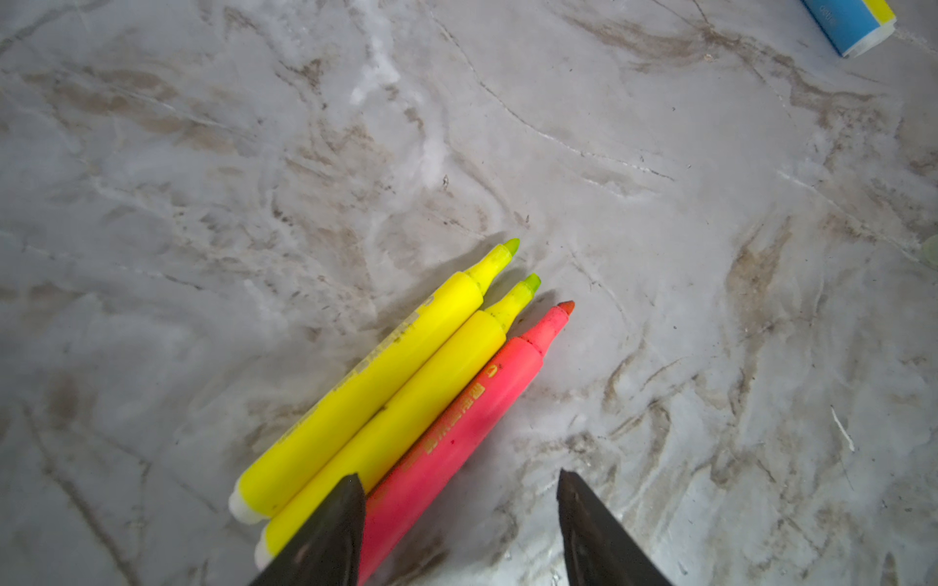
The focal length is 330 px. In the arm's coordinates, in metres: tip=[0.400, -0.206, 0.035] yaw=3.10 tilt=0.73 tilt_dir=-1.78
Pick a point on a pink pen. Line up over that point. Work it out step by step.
Pink pen: pixel (412, 485)
Going straight down, the gripper lands at: (454, 486)
Offset right in the picture ≈ -0.014 m
Offset up in the picture ≈ 0.001 m
Picture right, in the arm's axes = (cos(yaw), sin(yaw)) = (cos(3.10), sin(3.10)) = (-0.999, 0.042)
Picture up, in the arm's axes = (-sin(yaw), cos(yaw)) = (-0.042, -0.999)
Move = offset right · picture right + offset up · picture up = -0.014 · (-0.999, 0.042) + 0.001 · (-0.042, -0.999) = (0.014, -0.002) m
New position = tip + move = (0.400, -0.206) + (0.014, -0.002) = (0.414, -0.208) m
Distance to move = √(0.014² + (-0.002)²) = 0.014 m
Lined up before moving (within 0.02 m)? 0.014 < 0.02, so yes
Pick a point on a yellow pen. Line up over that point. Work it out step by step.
Yellow pen: pixel (324, 430)
Going straight down, the gripper lands at: (454, 486)
Offset right in the picture ≈ -0.042 m
Offset up in the picture ≈ 0.017 m
Picture right, in the arm's axes = (cos(yaw), sin(yaw)) = (cos(3.10), sin(3.10)) = (-0.999, 0.042)
Picture up, in the arm's axes = (-sin(yaw), cos(yaw)) = (-0.042, -0.999)
Move = offset right · picture right + offset up · picture up = -0.042 · (-0.999, 0.042) + 0.017 · (-0.042, -0.999) = (0.041, -0.019) m
New position = tip + move = (0.400, -0.206) + (0.041, -0.019) = (0.441, -0.225) m
Distance to move = √(0.041² + (-0.019)²) = 0.045 m
Lined up before moving (within 0.02 m)? 0.045 ≥ 0.02, so no
